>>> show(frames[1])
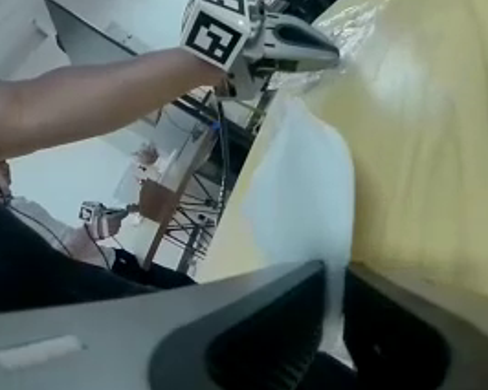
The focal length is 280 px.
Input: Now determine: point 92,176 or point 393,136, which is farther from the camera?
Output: I'd go with point 92,176.
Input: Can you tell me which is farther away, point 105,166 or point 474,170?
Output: Point 105,166 is further away.
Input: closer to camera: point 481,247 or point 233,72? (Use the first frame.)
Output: point 481,247
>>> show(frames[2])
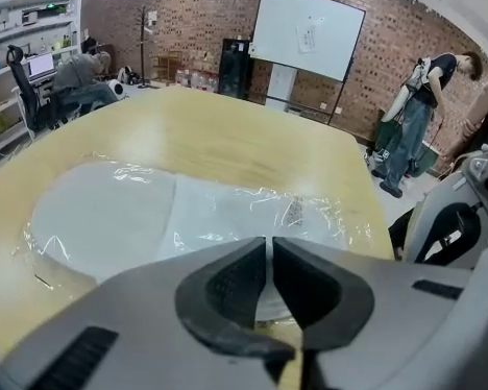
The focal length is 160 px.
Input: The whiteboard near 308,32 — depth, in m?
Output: 1.063 m or so.
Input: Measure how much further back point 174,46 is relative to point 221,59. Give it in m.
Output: Looks like 0.433 m.
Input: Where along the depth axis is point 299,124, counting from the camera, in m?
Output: Approximately 0.326 m.
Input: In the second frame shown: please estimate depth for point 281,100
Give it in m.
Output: Roughly 1.827 m.
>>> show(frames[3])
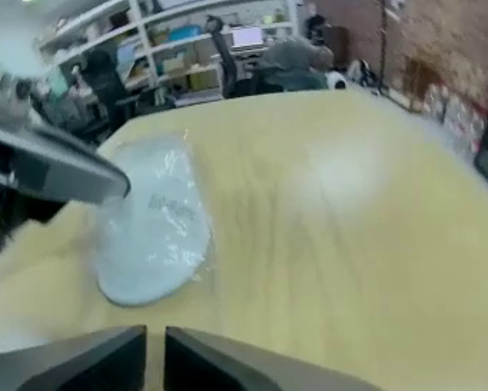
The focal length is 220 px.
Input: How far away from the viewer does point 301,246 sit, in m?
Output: Looks like 0.177 m.
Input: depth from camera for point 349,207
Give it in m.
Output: Depth: 0.211 m.
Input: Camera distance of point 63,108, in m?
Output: It's about 1.596 m away.
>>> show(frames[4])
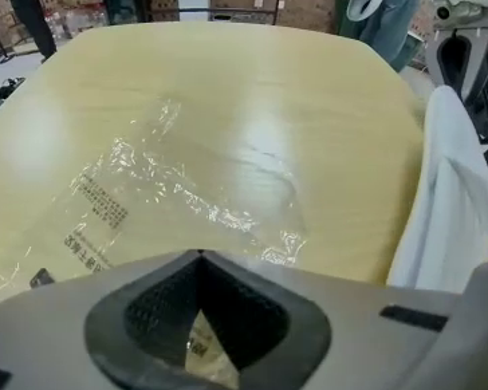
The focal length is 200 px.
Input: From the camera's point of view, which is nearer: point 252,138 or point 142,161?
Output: Pretty sure it's point 142,161.
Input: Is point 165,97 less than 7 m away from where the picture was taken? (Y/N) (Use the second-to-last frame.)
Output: Y
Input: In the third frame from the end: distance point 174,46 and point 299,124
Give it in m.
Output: Best guess: 3.654 m.
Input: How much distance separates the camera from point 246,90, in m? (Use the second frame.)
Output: About 2.235 m from the camera.
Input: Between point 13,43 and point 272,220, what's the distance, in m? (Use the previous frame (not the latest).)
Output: Close to 4.551 m.
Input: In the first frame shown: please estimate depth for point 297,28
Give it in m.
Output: About 0.309 m.
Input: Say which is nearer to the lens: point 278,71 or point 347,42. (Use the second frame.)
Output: Point 347,42, it seems.
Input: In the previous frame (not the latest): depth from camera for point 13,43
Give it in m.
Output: Depth: 1.776 m.
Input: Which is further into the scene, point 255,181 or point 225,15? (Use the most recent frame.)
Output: Point 225,15 is further away.
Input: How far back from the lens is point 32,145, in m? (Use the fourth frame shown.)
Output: Looks like 0.117 m.
